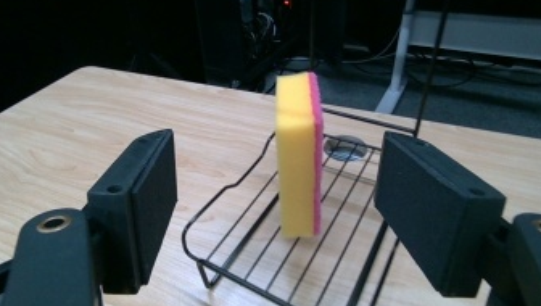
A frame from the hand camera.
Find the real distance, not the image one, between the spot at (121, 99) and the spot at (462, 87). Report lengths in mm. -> 1646mm.
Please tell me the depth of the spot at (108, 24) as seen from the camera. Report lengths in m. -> 1.378m.
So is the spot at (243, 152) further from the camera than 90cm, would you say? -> No.
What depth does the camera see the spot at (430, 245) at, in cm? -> 8.0cm.
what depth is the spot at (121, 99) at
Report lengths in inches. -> 21.7in.
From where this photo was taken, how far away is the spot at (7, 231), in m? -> 0.354m.
